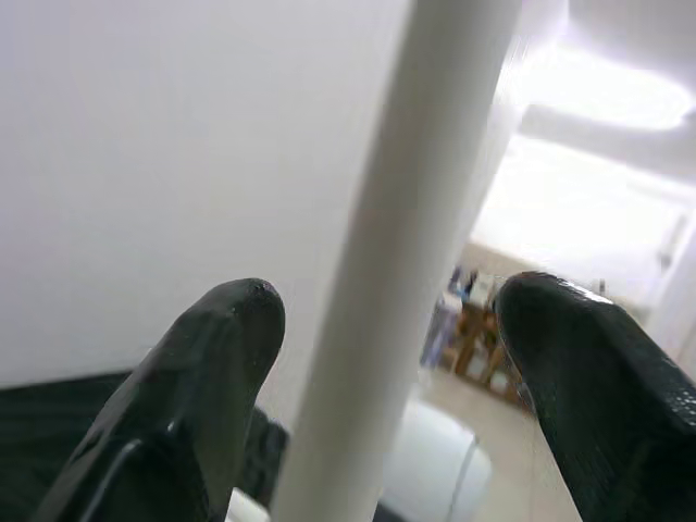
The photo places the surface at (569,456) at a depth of three inches.
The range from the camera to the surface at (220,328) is three inches.
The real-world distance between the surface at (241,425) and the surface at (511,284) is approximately three inches.
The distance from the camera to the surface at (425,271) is four inches.
